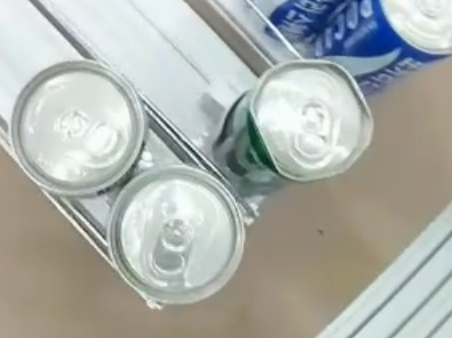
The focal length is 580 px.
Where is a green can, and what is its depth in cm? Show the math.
Pixel: (300, 127)
Edges: (253, 88), (338, 172)
Apparent size = sqrt((338 - 253)^2 + (172 - 88)^2) = 120 px
Physical size ≈ 5.0 cm
Depth = focal length * physical size / apparent size = 580 * 5.0 / 120 = 24.2 cm
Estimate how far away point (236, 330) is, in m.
0.38
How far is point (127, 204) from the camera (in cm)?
22.3
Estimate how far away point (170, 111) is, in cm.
35.9
